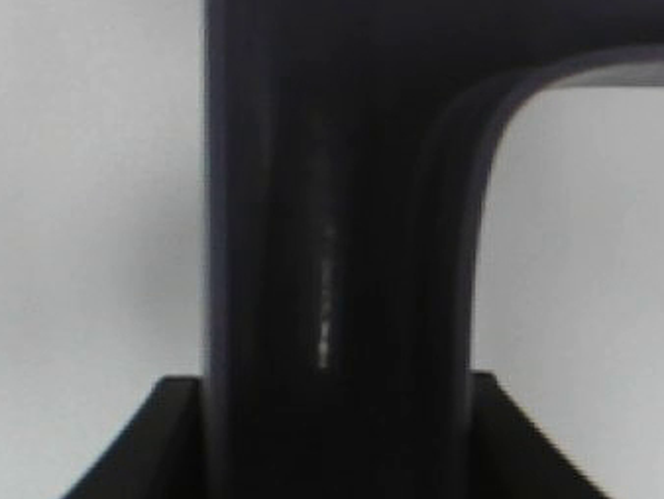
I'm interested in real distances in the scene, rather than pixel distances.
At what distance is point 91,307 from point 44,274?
0.011 meters

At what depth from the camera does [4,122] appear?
6.92 inches

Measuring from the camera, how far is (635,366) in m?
0.202

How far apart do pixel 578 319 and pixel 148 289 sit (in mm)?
86

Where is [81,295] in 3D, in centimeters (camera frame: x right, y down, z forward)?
(-4.8, 0.9, 18.5)

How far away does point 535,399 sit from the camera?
202 millimetres

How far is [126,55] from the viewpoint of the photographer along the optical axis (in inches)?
6.87

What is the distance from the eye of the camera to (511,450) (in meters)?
0.097

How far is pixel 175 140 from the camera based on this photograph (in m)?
0.179

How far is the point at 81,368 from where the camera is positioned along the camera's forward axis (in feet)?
0.618

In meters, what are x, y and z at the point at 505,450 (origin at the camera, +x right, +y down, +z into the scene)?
(0.017, 0.020, 0.097)

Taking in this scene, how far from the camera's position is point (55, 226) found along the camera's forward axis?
0.181 meters

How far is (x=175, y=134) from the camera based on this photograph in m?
0.179

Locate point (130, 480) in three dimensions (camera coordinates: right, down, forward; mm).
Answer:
(-19, 21, 92)
